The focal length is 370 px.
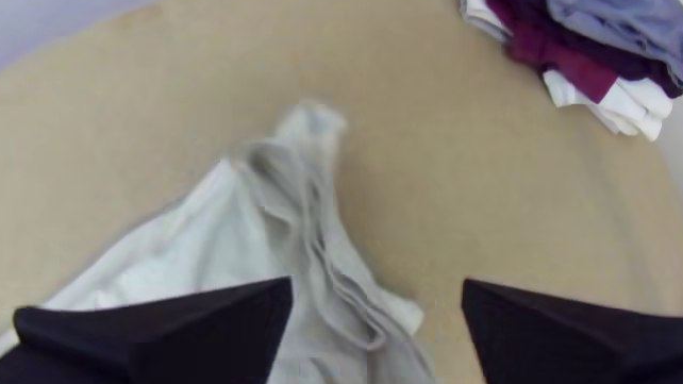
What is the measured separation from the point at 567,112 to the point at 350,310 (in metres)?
0.33

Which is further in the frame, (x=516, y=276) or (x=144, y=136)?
(x=516, y=276)

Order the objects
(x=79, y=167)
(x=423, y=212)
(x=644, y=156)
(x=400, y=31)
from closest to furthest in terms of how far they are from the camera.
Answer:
(x=79, y=167)
(x=423, y=212)
(x=400, y=31)
(x=644, y=156)

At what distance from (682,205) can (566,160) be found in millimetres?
343

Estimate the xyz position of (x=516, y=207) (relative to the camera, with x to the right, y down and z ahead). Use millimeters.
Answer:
(153, 14, 297)

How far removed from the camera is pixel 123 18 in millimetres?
246

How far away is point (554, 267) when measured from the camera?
293 millimetres

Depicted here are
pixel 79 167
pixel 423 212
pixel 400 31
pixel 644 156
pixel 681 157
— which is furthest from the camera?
pixel 681 157

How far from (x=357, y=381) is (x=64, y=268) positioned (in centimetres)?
21.0

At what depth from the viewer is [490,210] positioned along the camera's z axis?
28.9 centimetres

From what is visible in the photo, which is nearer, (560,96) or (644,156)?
(560,96)

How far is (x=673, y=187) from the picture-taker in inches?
16.44

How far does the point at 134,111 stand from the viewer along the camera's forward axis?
0.23 meters

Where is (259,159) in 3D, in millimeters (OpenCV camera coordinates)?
(-56, -22, 244)

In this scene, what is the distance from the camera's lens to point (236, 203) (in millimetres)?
233

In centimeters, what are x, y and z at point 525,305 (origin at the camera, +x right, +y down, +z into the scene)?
(3.8, 2.4, 6.8)

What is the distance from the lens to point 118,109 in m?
0.23

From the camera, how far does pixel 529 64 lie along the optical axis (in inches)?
14.28

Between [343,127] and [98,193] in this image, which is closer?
[98,193]

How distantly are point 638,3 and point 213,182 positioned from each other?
39.9 cm

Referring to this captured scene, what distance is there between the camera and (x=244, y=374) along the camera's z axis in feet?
0.25

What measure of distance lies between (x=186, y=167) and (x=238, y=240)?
0.06 metres

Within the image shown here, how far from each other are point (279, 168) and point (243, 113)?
5.0 centimetres
